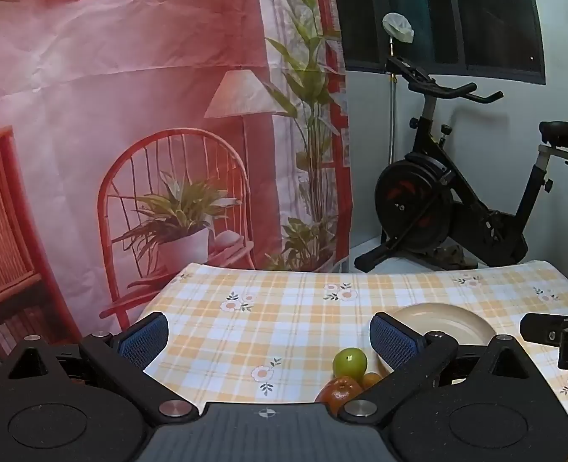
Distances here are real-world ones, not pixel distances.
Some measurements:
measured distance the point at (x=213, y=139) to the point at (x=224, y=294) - 36.8cm
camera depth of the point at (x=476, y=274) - 57.7cm
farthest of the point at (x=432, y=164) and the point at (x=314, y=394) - The point at (x=432, y=164)
